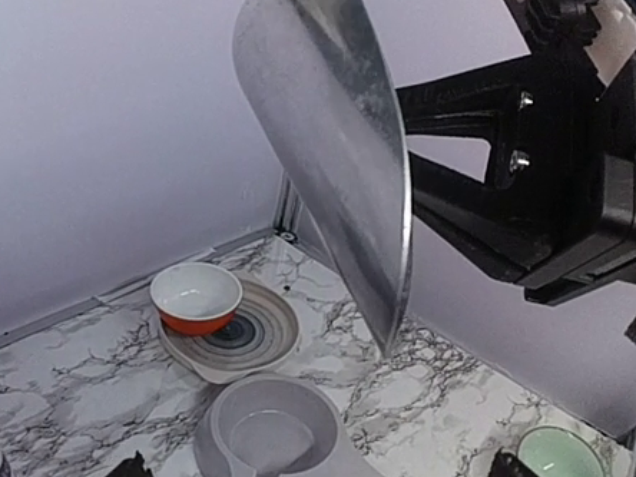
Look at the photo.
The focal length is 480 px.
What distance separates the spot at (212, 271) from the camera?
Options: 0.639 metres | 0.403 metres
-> 0.639 metres
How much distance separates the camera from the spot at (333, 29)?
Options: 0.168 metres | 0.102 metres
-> 0.102 metres
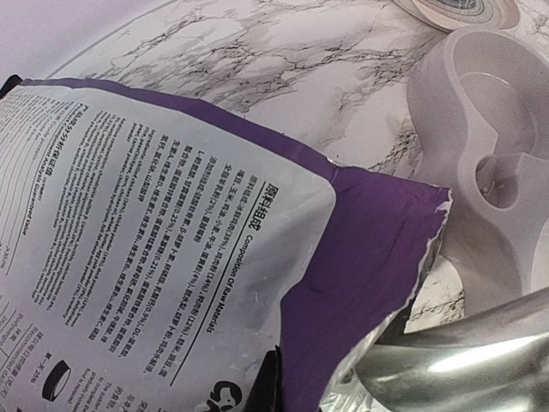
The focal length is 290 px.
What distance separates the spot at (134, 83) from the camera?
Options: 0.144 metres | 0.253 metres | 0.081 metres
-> 0.253 metres
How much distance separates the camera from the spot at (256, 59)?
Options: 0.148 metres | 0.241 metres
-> 0.241 metres
